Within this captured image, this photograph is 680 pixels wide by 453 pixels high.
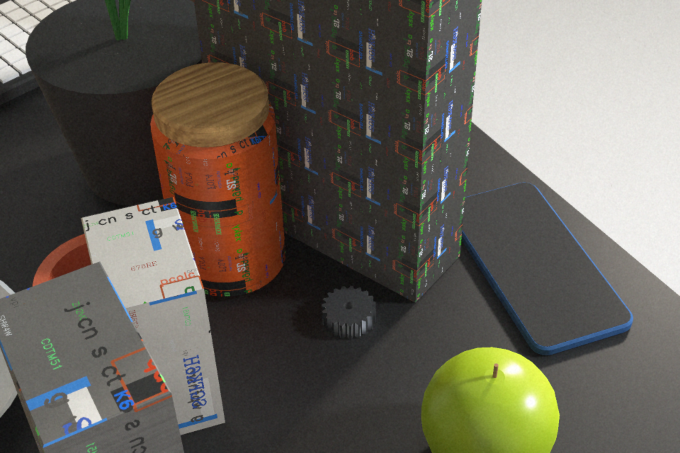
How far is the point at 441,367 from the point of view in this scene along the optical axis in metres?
0.62

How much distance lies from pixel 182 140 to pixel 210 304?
142 mm

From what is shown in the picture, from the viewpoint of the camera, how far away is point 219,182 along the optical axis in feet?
2.17

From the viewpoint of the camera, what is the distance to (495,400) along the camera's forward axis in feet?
1.92

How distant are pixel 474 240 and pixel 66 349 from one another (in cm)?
36.2

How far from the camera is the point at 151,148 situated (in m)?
0.77

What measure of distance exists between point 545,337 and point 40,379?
13.91 inches

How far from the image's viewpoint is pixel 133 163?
77.2 cm

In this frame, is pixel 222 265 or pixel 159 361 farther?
pixel 222 265

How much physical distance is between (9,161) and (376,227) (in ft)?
1.09

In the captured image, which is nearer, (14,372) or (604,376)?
(14,372)

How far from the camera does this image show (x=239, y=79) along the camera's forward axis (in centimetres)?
67.3

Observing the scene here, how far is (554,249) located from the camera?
2.489 feet

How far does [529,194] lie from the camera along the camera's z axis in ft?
2.63

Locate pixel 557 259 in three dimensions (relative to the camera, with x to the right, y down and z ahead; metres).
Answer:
(0.156, 0.024, 0.751)

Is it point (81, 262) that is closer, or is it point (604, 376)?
point (604, 376)

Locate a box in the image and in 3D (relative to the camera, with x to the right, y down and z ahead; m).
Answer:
(162, 301), at (-0.097, 0.041, 0.573)

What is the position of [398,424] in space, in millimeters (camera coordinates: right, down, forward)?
(37, 125, 661)

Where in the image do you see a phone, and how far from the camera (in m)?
(540,270), 0.743 m
